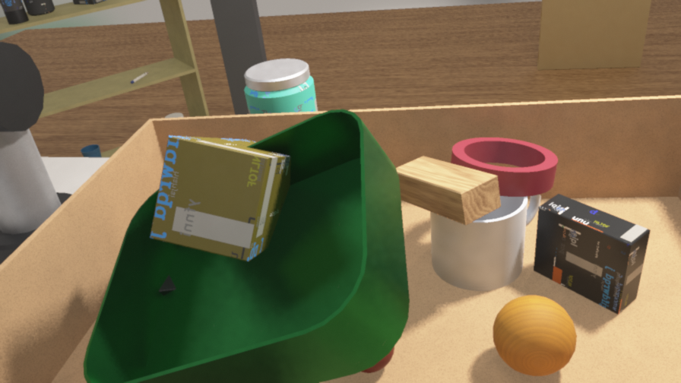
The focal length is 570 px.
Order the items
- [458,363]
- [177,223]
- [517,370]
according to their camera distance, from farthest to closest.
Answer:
1. [458,363]
2. [517,370]
3. [177,223]

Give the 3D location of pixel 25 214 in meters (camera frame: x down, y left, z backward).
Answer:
(0.026, 0.354, -0.640)

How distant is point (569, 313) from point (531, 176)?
0.12 meters

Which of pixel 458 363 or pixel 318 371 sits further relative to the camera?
pixel 458 363

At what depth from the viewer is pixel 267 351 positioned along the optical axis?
327mm

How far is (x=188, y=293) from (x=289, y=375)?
16.1 cm

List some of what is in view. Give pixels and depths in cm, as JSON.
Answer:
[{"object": "block", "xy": [448, 189], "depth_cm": 46.6}, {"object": "mug", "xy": [483, 245], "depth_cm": 50.4}, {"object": "box", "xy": [590, 251], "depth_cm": 48.4}]

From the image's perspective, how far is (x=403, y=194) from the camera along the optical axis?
1.737 ft

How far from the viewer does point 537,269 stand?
54.1 centimetres

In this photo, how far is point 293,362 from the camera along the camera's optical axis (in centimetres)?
33.6

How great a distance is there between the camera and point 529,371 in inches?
16.65

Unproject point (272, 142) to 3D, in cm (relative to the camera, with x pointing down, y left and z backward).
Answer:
(-3.9, 5.4, -45.6)

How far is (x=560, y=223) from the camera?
1.631 ft

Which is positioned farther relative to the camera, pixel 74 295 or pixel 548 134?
pixel 548 134

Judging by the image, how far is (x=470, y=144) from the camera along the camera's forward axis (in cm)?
57.4

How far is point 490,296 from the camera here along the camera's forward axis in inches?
20.60

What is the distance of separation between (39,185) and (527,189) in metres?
0.53

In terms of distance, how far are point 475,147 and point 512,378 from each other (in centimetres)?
23.5
